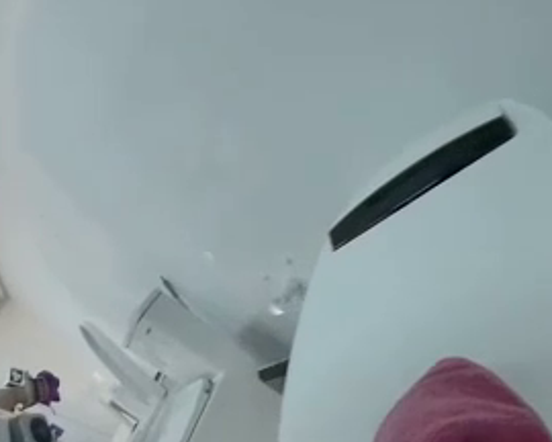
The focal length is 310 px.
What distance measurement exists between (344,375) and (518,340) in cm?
16.8

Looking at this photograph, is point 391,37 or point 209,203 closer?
point 391,37

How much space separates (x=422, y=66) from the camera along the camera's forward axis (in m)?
0.542

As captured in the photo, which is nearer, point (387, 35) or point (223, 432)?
point (387, 35)

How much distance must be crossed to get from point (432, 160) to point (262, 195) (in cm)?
59.9

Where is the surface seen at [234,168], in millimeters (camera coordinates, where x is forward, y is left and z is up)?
(904, 114, 140)

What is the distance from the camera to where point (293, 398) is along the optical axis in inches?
12.01

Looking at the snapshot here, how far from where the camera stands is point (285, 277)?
1.050 metres

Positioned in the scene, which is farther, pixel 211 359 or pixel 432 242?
pixel 211 359

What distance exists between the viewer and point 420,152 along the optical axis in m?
0.401

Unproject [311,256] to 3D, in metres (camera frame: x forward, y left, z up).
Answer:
(0.941, -0.104, -0.105)

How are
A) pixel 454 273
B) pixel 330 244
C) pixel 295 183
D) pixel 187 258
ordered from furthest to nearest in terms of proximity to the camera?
pixel 187 258 → pixel 295 183 → pixel 330 244 → pixel 454 273

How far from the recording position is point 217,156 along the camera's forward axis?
0.908 m

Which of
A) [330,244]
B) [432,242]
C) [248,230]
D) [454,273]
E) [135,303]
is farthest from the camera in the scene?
[135,303]

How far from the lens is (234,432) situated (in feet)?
2.781

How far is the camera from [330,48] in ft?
2.035

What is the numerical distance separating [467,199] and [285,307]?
95.8 centimetres

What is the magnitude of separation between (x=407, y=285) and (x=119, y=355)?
157.2cm

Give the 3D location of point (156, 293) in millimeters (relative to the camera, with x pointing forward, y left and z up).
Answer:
(989, 378, -206)

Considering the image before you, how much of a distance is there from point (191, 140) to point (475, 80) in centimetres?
71.9

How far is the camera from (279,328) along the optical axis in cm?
124.8

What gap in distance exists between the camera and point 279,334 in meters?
1.277

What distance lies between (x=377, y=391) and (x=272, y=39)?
27.48 inches
